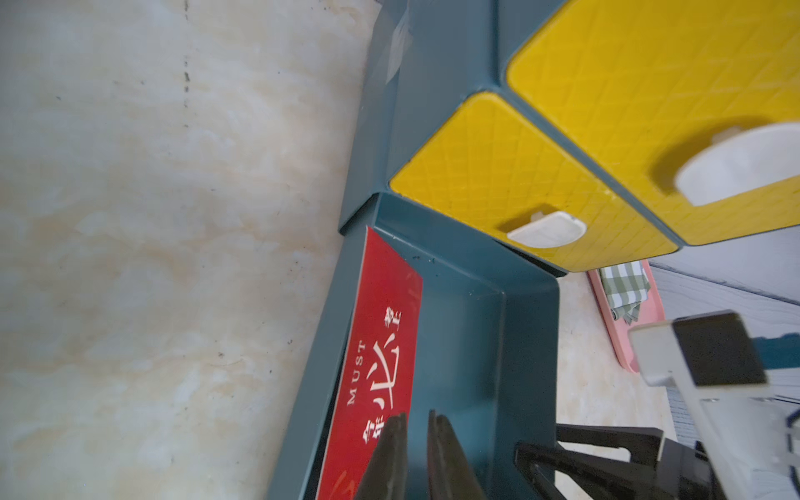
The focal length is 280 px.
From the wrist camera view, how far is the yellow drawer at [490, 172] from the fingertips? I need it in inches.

4 inches.

